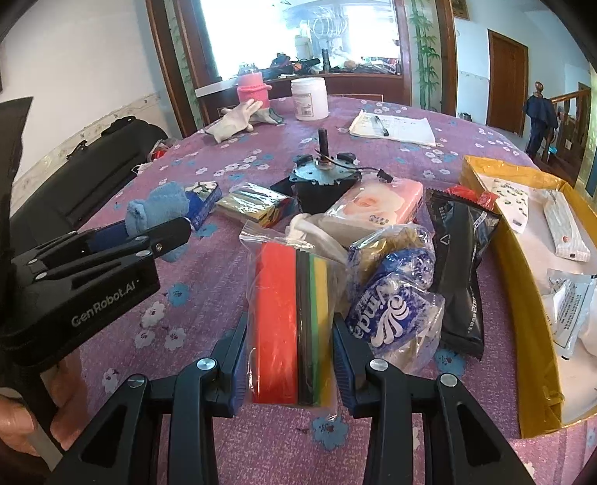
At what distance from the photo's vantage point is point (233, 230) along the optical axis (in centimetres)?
24.4

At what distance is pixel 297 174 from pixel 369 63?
1.196m

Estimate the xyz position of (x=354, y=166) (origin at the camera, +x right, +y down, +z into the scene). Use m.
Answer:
(0.051, -0.069, 0.208)

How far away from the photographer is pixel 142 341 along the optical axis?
151mm

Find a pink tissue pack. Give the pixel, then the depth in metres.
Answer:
(375, 205), 0.158 metres

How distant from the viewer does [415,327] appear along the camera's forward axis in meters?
0.099

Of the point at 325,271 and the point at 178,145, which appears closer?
the point at 325,271

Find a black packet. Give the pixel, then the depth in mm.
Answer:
(461,268), 129 mm

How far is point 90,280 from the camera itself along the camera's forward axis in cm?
7.0

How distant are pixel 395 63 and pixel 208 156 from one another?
1091 mm

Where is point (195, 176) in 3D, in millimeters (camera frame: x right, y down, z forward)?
(-176, -117, 376)

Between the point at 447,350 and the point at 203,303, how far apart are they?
0.185m

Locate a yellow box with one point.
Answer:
(527,326)

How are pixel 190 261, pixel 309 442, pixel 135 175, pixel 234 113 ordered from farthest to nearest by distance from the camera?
pixel 135 175 → pixel 234 113 → pixel 190 261 → pixel 309 442

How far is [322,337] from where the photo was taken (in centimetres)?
10.3

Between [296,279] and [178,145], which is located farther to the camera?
[178,145]

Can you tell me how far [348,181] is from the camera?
0.621 ft

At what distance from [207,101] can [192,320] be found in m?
1.554

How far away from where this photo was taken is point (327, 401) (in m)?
0.090

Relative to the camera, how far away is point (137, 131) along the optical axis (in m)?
1.100
